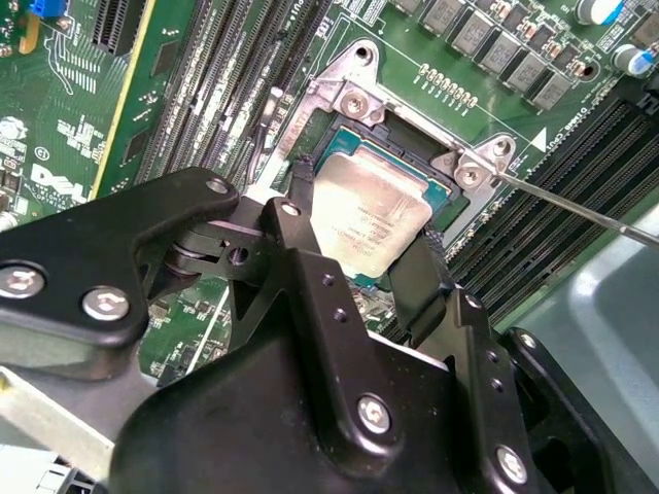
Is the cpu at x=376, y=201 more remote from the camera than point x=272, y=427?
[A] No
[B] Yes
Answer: [B] Yes
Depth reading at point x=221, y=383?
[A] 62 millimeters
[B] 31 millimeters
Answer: [A] 62 millimeters
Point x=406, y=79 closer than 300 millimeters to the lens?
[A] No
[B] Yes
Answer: [B] Yes
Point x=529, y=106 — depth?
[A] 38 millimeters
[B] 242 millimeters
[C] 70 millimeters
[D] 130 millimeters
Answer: [D] 130 millimeters
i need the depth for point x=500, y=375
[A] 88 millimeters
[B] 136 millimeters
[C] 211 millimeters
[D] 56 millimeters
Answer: [A] 88 millimeters
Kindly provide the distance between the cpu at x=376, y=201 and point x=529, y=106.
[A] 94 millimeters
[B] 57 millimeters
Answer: [B] 57 millimeters
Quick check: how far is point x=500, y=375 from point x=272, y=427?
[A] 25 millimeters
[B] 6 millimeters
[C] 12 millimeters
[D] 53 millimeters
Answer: [D] 53 millimeters
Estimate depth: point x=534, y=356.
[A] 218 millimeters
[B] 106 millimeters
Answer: [B] 106 millimeters
